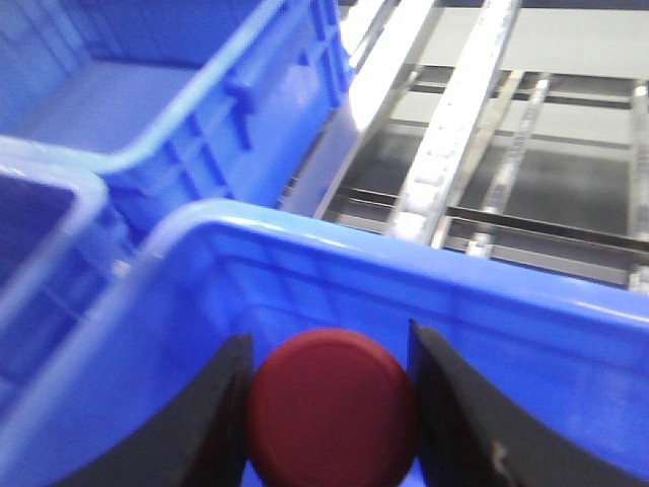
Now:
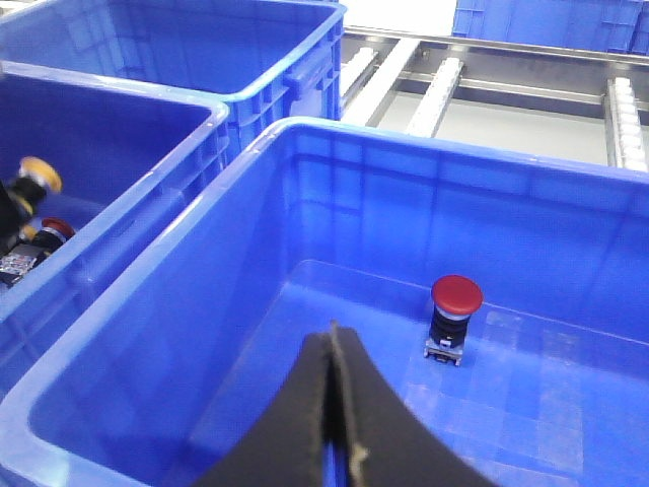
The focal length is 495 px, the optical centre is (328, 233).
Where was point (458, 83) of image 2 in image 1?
out of view
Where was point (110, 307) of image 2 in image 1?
out of view
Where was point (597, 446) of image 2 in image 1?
out of view
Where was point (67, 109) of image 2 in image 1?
out of view
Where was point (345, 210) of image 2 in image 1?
[317, 323]
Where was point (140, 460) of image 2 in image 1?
out of view
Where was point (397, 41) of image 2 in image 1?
out of view
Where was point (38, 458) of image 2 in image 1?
out of view
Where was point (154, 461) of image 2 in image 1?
out of view
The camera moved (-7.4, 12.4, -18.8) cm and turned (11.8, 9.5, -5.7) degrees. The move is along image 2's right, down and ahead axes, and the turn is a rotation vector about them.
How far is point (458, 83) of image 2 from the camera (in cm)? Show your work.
In image 1: out of view, so can't triangulate
Estimated depth ≈ 90.0 cm
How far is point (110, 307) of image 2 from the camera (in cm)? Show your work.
In image 1: out of view, so can't triangulate
Estimated depth ≈ 26.4 cm
